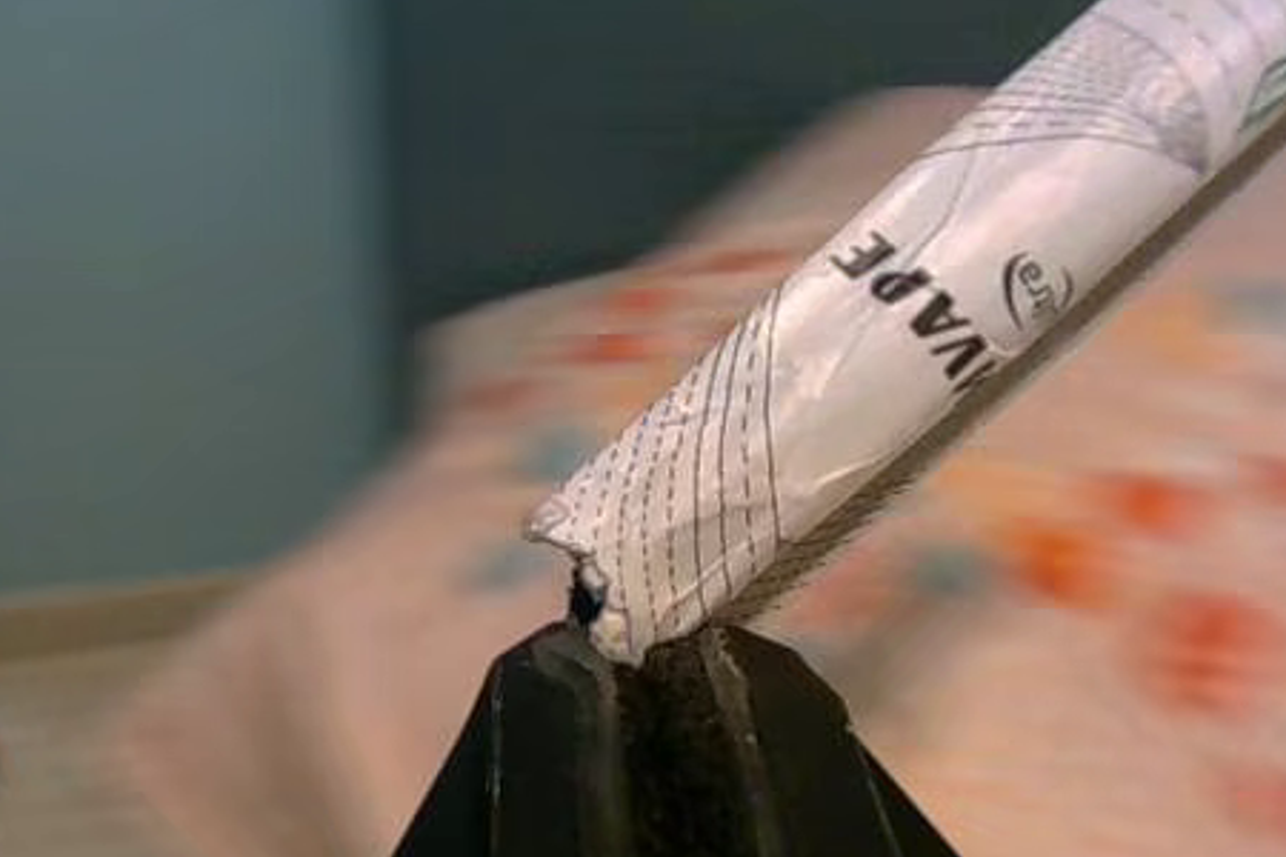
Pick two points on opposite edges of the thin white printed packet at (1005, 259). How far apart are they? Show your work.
Real size ≈ 1.9 cm
Edge pixels: (917, 160), (1065, 326)
Size in pixels = sqrt((1065 - 917)^2 + (326 - 160)^2) = 222 px
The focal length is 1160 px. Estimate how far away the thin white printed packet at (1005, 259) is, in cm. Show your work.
Depth = focal length * real size / size in pixels = 1160 * 1.9 / 222 = 9.9 cm
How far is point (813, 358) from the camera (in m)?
0.10
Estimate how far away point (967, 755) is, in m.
0.28
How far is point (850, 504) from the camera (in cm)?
9.7
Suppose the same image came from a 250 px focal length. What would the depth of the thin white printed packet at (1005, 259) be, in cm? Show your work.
Depth = focal length * real size / size in pixels = 250 * 1.9 / 222 = 2.1 cm
